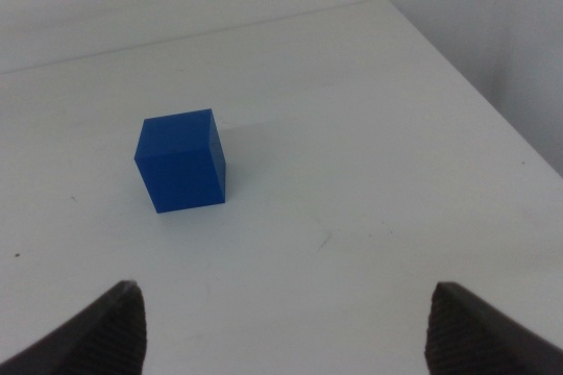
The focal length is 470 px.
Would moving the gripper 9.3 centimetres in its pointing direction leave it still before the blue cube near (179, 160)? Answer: yep
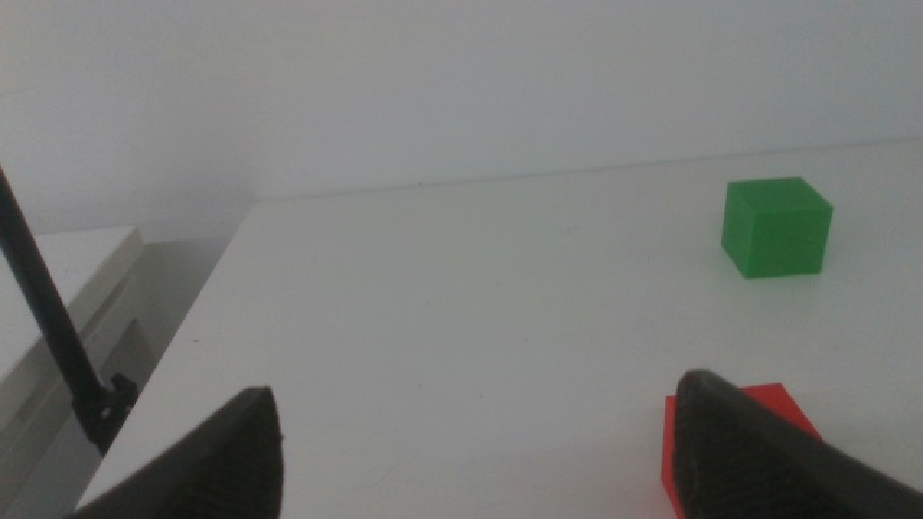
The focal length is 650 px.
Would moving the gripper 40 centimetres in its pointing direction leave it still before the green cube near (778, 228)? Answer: nope
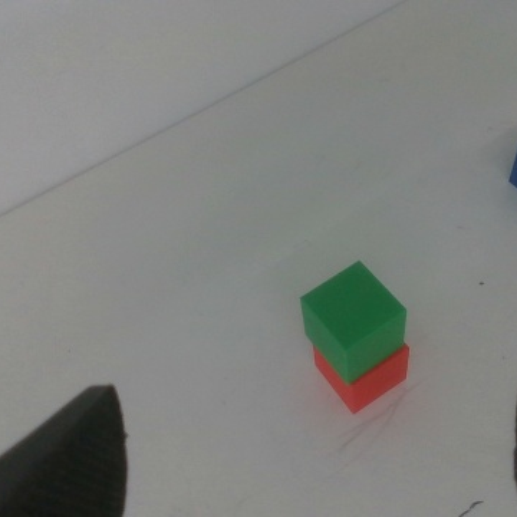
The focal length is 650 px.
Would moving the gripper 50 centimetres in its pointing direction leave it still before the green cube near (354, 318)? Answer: nope
